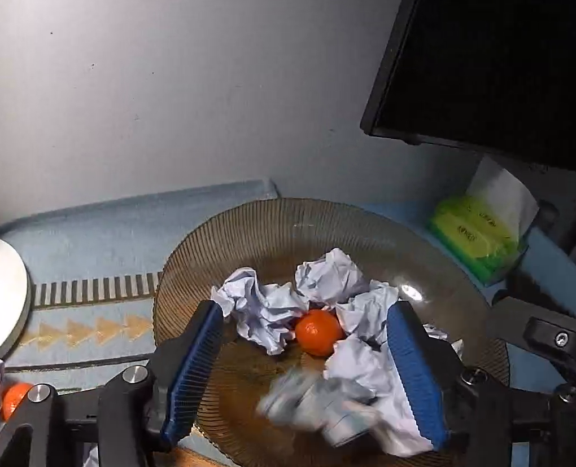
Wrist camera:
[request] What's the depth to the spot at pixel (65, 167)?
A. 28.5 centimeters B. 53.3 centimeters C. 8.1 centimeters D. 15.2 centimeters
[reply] A
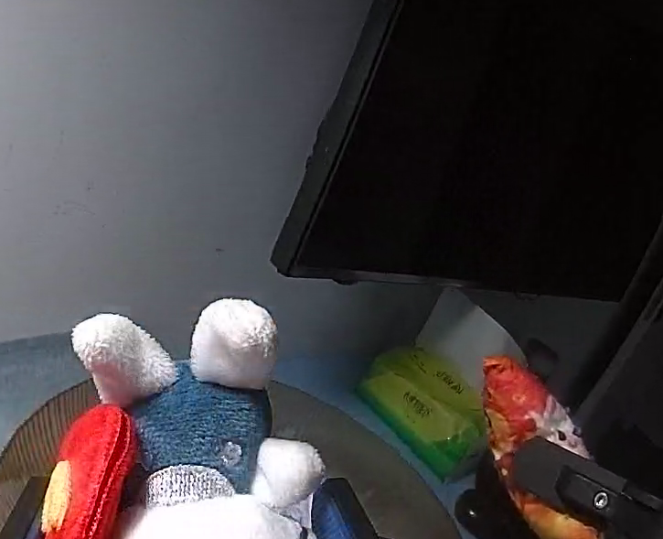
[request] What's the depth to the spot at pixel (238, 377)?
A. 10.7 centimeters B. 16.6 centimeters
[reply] A
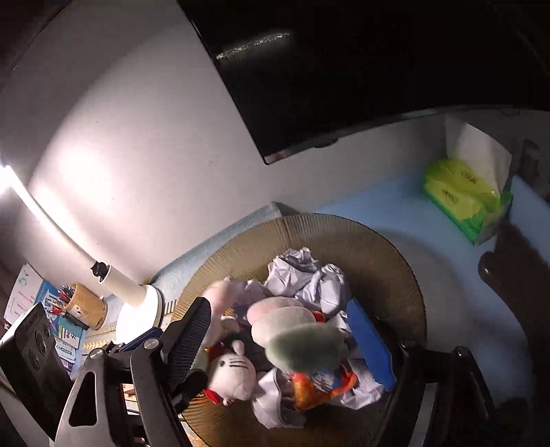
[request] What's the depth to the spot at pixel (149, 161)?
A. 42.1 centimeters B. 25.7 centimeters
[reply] B
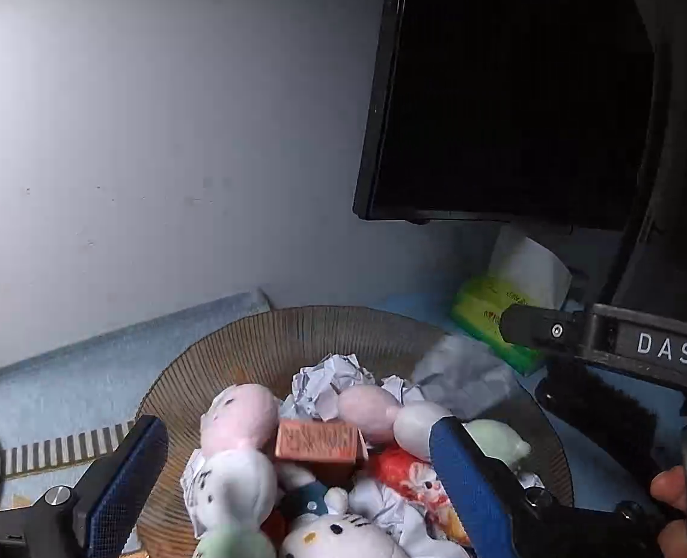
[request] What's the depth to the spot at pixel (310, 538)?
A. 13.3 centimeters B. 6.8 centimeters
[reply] A
